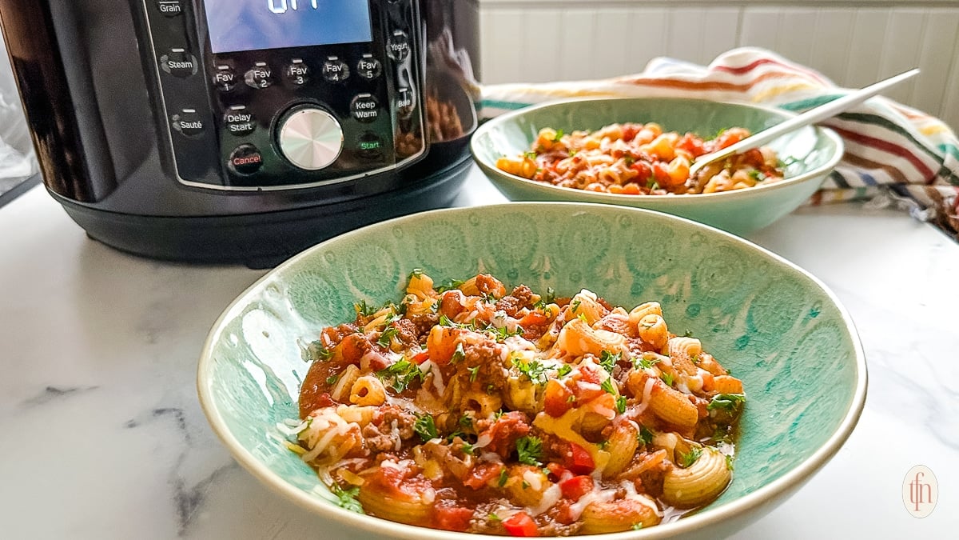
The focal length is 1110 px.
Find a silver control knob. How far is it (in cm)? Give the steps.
Position in the image: (310, 138)
Edges: (280, 124), (340, 152)
Apparent size = √((340 − 280)² + (152 − 124)²) = 66 px
Actual size ≈ 3.5 cm
Depth = focal length × actual size ÷ apparent size = 1110 × 3.5 ÷ 66 = 58.9 cm
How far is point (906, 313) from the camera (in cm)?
60.3
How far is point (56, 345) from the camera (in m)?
0.585
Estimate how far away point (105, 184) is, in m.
0.594
